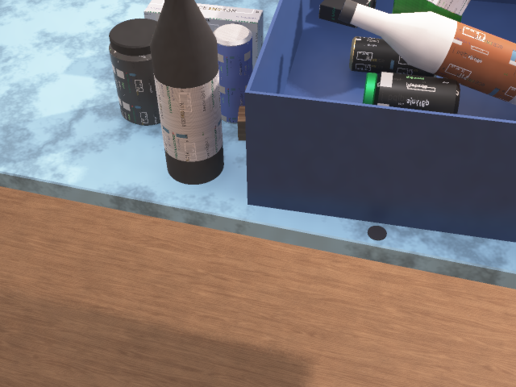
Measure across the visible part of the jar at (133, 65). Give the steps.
True size ≈ 14.2 cm
Opposite edges: (132, 19), (135, 123)
Apparent size = √((135 − 132)² + (123 − 19)²) = 104 px
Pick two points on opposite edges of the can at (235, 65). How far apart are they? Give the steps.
True size ≈ 10.9 cm
Opposite edges: (231, 24), (239, 105)
Apparent size = √((239 − 231)² + (105 − 24)²) = 81 px
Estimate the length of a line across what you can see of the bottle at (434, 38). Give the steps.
True size ≈ 7.3 cm
Opposite edges: (423, 69), (443, 16)
Apparent size = √((443 − 423)² + (69 − 16)²) = 57 px
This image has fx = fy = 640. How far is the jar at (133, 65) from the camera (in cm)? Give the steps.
Distance = focal length × true size / apparent size = 640 × 14.2 / 104 = 87.4 cm
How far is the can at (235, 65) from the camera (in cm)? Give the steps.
Distance = focal length × true size / apparent size = 640 × 10.9 / 81 = 86.1 cm
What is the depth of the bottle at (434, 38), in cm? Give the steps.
Distance = focal length × true size / apparent size = 640 × 7.3 / 57 = 82.0 cm
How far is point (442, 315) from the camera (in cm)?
181.2
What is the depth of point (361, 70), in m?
0.987
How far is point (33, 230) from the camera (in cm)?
205.8
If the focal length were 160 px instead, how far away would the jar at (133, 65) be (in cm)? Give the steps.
Distance = focal length × true size / apparent size = 160 × 14.2 / 104 = 21.8 cm
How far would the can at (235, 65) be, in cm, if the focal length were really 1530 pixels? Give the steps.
Distance = focal length × true size / apparent size = 1530 × 10.9 / 81 = 205.9 cm
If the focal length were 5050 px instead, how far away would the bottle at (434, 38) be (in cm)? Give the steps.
Distance = focal length × true size / apparent size = 5050 × 7.3 / 57 = 646.8 cm
